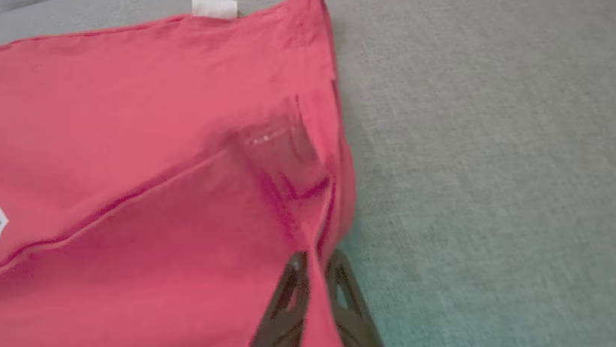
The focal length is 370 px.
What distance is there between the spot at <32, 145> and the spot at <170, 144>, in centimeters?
roughly 6.9 cm
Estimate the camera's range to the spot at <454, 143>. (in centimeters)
Close to 16.7 cm.
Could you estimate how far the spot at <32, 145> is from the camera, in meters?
The spot at <32, 145> sits about 0.176 m away.
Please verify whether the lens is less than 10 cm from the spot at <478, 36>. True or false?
false
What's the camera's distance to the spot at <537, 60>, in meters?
The spot at <537, 60> sits about 0.200 m away.
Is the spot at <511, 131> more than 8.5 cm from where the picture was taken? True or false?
true
